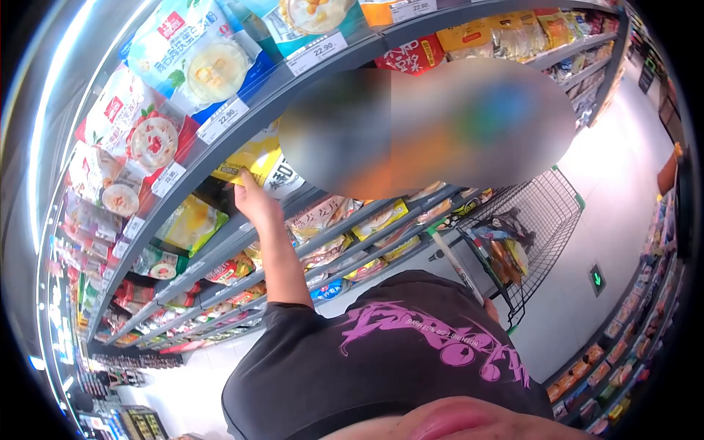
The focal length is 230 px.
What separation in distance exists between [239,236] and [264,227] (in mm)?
222

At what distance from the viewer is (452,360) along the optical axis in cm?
21.5

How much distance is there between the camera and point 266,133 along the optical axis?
430mm

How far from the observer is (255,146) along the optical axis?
17.06 inches

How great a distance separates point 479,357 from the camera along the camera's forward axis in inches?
8.54

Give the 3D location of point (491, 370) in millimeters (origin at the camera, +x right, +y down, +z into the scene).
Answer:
(194, 216, 194)

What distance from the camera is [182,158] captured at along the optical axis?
0.373 meters

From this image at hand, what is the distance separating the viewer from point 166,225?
1.834ft

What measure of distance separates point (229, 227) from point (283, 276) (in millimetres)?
310

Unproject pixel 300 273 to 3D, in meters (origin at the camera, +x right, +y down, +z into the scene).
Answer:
(-0.099, 0.144, 0.473)

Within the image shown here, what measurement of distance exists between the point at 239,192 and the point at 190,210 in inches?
10.82

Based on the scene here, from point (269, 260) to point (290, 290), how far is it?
0.252 feet

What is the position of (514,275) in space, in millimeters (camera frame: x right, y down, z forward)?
(771, 310, 790)

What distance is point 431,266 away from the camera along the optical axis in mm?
1554

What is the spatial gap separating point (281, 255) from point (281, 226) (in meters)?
0.063

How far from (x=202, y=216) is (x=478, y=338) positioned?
0.752 m

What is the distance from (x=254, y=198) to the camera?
43.8 centimetres

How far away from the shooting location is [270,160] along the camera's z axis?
0.452 m
